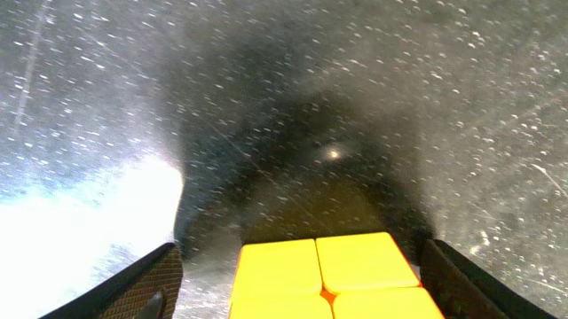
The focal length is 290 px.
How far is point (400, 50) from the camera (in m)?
0.082
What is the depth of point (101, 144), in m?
0.091
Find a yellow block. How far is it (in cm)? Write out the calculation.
Pixel: (364, 264)
Endpoints: (321, 266), (404, 258)
Span in pixels = √((404 − 321)² + (266 − 258)²) = 83 px
Real span ≈ 2.5 cm
Depth = focal length × real span ÷ span in pixels = 290 × 2.5 ÷ 83 = 8.7 cm
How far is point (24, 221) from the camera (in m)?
0.099
